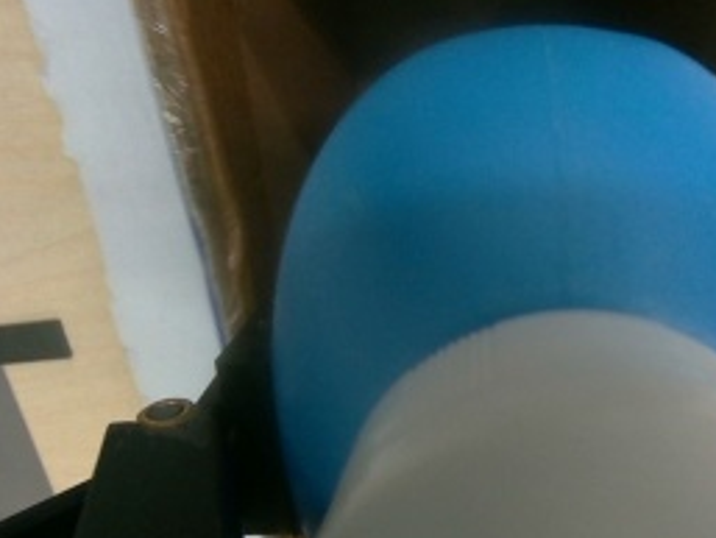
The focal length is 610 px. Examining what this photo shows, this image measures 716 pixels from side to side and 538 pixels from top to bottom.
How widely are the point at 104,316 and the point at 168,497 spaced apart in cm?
26.6

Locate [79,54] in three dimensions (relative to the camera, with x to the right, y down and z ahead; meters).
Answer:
(-0.113, -0.088, 0.269)

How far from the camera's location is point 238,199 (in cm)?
10.5

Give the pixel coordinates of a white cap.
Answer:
[608, 472]

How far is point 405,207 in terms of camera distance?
0.251 feet

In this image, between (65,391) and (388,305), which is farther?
(65,391)

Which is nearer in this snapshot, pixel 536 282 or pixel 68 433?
pixel 536 282

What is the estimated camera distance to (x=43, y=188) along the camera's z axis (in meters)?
0.303

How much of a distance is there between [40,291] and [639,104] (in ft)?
1.025

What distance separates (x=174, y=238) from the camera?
0.288 m

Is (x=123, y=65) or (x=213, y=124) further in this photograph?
(x=123, y=65)

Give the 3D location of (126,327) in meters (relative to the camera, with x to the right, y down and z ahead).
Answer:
(-0.110, 0.028, 0.310)

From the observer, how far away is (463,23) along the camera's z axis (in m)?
0.230

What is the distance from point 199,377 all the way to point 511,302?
0.261 metres

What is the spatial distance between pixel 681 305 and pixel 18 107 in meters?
0.302

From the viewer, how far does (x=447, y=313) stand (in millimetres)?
73

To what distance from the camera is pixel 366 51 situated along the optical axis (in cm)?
23.9

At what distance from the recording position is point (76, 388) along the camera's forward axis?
33.5 centimetres
